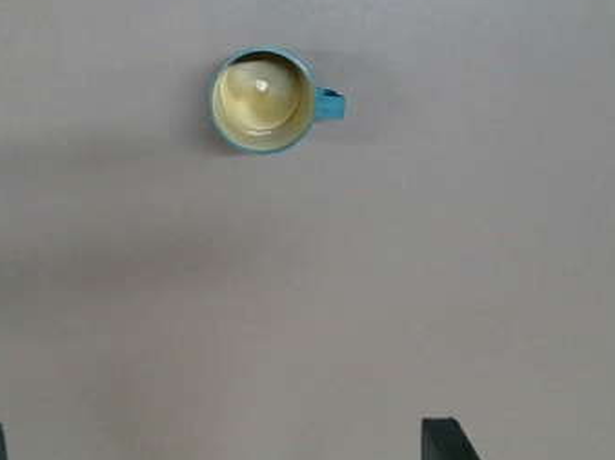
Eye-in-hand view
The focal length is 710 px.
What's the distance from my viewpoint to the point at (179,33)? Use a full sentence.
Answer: The distance from the camera to the point at (179,33) is 23.7 inches.
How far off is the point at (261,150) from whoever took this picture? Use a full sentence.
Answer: The distance between the lens and the point at (261,150) is 23.9 inches.
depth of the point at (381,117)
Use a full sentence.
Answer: The scene depth at the point at (381,117) is 25.0 inches.
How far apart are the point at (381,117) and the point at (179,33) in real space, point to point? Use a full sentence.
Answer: The Euclidean distance from the point at (381,117) to the point at (179,33) measures 7.6 inches.
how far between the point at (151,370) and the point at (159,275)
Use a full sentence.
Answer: Between the point at (151,370) and the point at (159,275), the distance is 3.8 inches.
